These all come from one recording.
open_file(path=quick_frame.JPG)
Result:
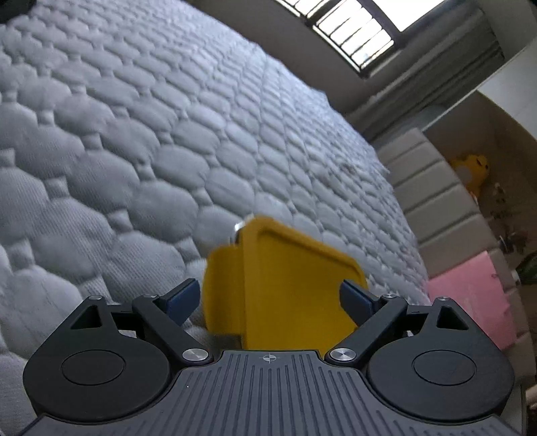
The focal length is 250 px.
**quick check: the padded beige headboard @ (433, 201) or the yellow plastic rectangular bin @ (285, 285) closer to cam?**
yellow plastic rectangular bin

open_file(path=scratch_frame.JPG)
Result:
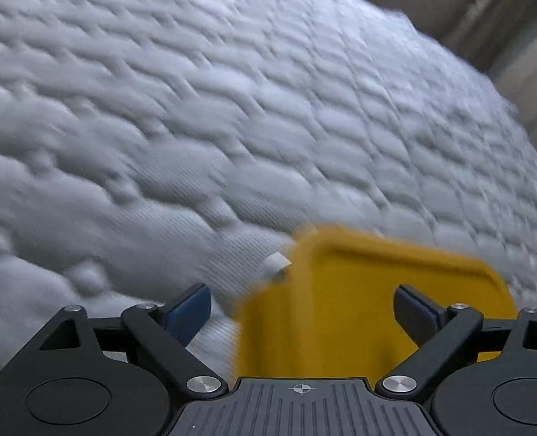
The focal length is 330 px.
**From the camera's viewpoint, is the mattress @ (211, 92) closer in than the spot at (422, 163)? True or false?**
true

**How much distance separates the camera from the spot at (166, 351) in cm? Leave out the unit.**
7.5

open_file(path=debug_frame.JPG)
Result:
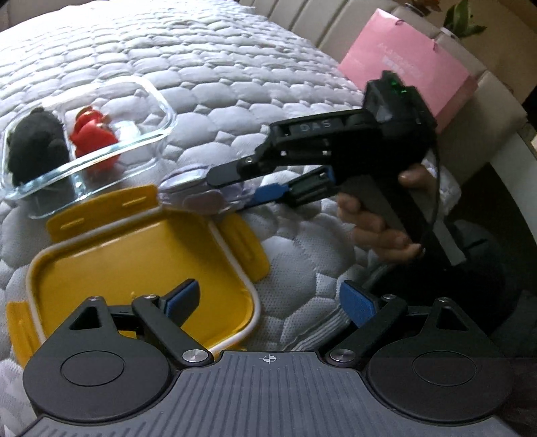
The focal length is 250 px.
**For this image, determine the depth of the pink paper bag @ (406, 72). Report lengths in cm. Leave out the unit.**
47.8

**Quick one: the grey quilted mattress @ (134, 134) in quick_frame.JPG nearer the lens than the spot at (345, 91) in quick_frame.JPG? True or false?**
true

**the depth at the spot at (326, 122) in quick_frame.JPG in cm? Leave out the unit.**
88.7

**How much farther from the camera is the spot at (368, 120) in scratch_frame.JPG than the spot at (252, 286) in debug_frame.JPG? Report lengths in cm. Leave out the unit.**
19.3

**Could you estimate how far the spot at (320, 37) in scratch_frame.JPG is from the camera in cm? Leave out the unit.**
52.4

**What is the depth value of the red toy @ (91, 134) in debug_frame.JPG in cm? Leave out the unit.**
18.4

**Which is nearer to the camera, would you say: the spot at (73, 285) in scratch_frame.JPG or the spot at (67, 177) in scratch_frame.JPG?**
spot at (73, 285) in scratch_frame.JPG

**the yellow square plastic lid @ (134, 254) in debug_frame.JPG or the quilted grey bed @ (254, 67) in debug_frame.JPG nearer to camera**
yellow square plastic lid

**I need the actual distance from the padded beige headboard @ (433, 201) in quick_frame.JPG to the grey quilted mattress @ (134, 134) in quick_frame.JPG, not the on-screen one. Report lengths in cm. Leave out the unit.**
119.2

